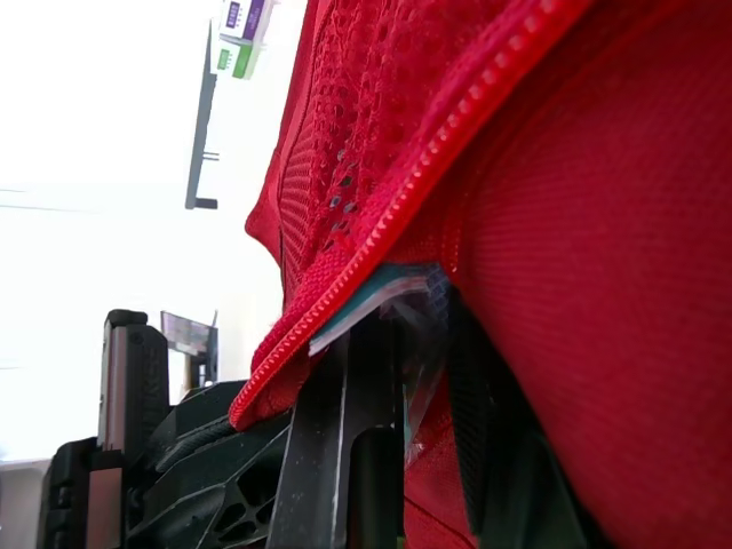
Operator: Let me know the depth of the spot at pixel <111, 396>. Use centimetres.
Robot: 12.5cm
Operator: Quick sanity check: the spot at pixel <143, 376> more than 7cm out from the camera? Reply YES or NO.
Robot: YES
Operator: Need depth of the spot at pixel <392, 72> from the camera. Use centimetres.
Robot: 7.8cm
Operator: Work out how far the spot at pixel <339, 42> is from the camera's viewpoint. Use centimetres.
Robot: 11.3cm
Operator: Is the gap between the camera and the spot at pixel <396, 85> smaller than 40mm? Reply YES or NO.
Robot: NO
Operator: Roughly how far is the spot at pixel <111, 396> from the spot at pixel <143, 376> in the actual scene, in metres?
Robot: 0.011m
